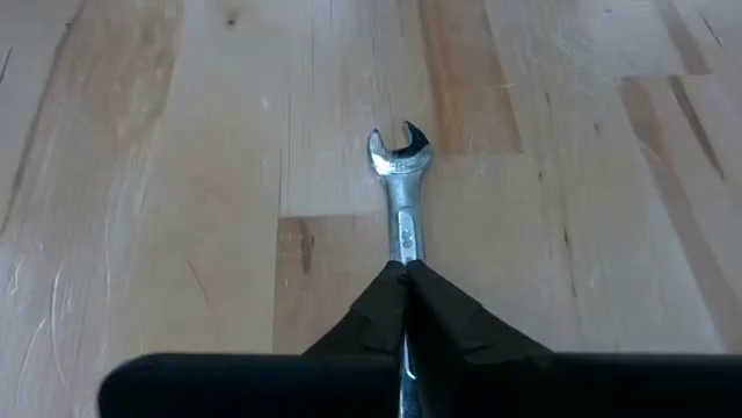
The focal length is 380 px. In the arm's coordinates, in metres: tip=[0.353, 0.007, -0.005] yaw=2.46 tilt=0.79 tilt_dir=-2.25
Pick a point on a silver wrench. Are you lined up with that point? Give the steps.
Silver wrench: at (401, 191)
Spot straight below the gripper: (406, 283)
Gap right in the image ≈ -0.001 m
Gap up in the image ≈ 0.030 m
Image right, in the arm's axes = (cos(yaw), sin(yaw)) = (cos(2.46), sin(2.46)) = (-0.777, 0.630)
Image up, in the arm's axes = (-sin(yaw), cos(yaw)) = (-0.630, -0.777)
Move = gap right * image right + gap up * image up = -0.001 * (-0.777, 0.630) + 0.030 * (-0.630, -0.777) = (-0.018, -0.024) m
Target = tip + move = (0.353, 0.007) + (-0.018, -0.024) = (0.335, -0.017) m
Length of the move = sqrt((-0.018)^2 + (-0.024)^2) = 0.030 m
Lined up (within 0.02 m)? 0.030 >= 0.02, so no
